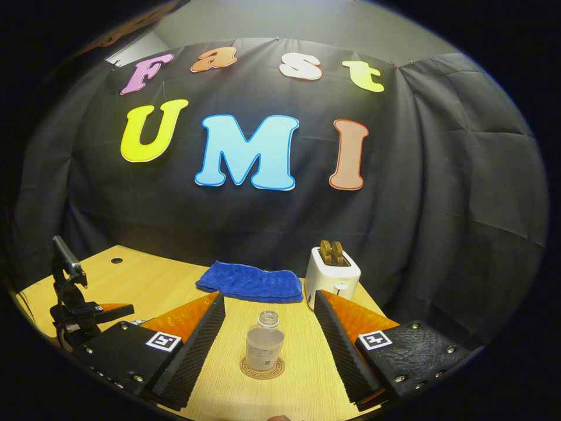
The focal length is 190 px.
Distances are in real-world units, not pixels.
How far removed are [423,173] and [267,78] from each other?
0.79 metres

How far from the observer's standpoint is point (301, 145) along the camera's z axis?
0.59 metres

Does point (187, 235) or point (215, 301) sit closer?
point (215, 301)

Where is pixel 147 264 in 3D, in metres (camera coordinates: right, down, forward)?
(-0.509, 0.231, 0.553)

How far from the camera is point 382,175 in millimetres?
628

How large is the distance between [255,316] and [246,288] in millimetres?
114

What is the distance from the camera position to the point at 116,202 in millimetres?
556

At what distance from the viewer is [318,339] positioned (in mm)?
342

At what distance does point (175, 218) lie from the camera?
61.1 centimetres

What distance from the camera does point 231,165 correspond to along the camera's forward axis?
59.0 centimetres

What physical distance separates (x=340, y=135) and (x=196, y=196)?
0.57 metres

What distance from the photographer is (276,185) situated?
603 millimetres

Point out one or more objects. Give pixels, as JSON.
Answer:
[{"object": "water bottle", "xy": [264, 348]}]

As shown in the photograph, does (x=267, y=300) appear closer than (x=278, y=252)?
Yes

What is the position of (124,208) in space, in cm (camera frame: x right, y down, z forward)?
(-63.7, -1.6, 56.6)

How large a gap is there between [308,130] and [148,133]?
646 millimetres

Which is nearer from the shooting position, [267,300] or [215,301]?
[215,301]

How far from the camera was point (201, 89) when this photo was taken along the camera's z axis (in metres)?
0.56
